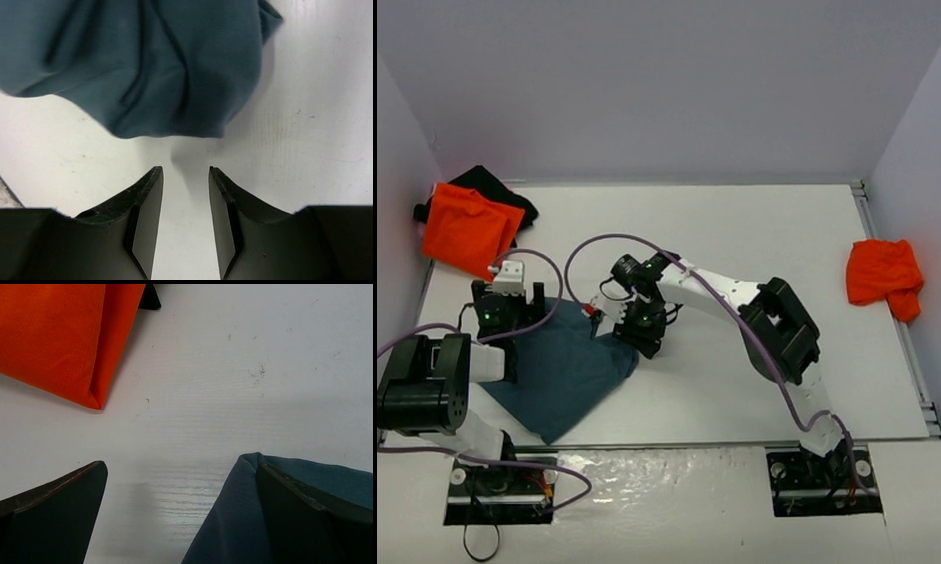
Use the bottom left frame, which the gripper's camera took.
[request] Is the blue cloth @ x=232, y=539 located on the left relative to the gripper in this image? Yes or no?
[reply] No.
